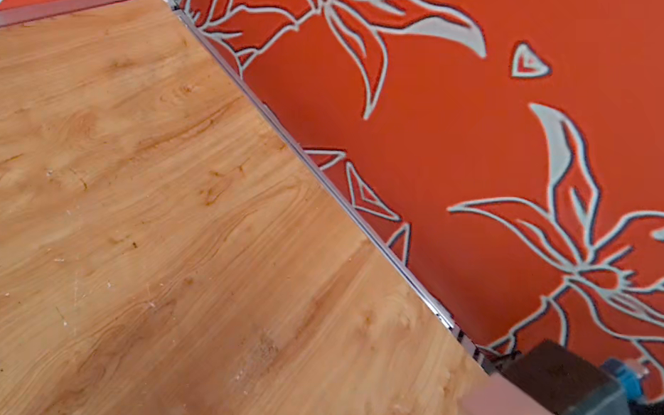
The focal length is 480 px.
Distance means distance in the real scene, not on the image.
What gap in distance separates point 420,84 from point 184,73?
12.11 inches

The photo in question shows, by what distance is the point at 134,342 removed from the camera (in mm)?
397

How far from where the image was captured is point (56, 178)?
1.370ft

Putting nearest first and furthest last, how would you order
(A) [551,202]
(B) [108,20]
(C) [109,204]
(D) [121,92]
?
(C) [109,204]
(D) [121,92]
(B) [108,20]
(A) [551,202]

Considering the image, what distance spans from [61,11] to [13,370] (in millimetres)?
421

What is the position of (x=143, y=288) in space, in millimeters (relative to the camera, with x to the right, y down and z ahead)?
(-177, 71, 425)

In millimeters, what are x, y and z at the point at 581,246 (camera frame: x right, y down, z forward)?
(287, 41, 667)

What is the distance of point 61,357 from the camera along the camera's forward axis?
1.150ft

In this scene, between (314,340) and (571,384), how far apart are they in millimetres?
360

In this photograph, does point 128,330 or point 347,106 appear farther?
point 347,106

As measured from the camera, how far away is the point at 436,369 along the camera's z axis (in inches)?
24.81

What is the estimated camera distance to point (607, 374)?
191 millimetres

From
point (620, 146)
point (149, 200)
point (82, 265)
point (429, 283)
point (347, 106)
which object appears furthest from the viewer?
point (429, 283)

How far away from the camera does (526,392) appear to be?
0.19m

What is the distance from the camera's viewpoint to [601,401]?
7.32 inches

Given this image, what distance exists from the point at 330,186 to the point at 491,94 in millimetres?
229

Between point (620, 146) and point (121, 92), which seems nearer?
point (121, 92)

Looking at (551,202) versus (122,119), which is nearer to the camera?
(122,119)

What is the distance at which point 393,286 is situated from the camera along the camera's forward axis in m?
0.66

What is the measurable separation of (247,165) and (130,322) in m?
0.25

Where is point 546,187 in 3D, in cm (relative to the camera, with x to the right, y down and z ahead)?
(24.5, -2.5, 65.1)

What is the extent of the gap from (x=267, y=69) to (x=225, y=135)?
18.0 centimetres

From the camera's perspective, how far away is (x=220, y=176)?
558 millimetres
